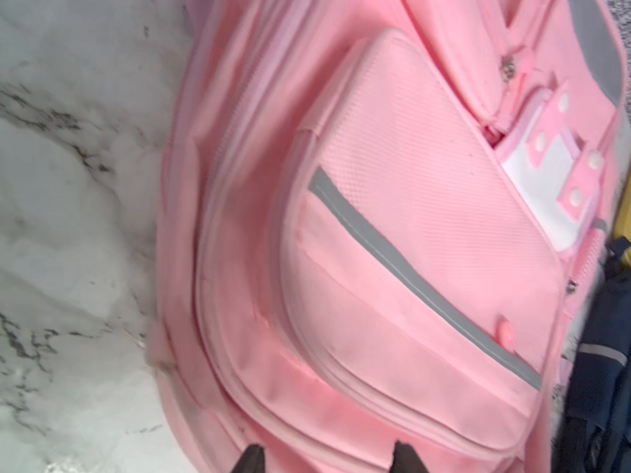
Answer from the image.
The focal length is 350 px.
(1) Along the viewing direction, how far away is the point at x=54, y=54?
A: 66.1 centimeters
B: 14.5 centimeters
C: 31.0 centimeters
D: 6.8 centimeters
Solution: B
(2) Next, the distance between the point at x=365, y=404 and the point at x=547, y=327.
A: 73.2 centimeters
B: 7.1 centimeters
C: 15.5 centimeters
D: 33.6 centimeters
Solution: C
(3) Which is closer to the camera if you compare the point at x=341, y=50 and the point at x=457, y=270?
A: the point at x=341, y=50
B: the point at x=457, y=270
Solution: A
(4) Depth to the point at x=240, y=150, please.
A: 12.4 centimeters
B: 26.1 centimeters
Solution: A
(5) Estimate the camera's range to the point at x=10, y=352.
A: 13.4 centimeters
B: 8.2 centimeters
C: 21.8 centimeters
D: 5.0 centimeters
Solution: A
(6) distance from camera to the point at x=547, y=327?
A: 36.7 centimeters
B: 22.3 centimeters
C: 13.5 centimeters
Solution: B
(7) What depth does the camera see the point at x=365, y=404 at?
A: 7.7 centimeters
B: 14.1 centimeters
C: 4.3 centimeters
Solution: B
